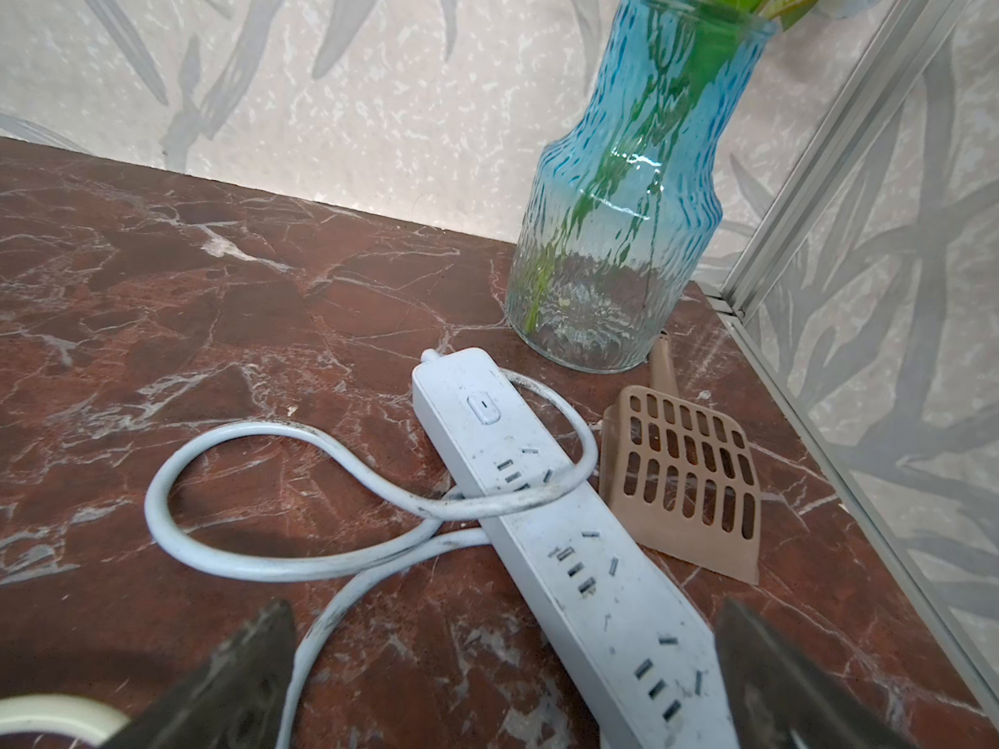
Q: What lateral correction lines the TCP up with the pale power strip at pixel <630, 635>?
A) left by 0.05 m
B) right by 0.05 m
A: B
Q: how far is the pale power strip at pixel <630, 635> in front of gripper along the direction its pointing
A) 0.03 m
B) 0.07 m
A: A
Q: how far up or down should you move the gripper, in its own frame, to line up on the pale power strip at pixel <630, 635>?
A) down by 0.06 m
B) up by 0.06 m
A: A
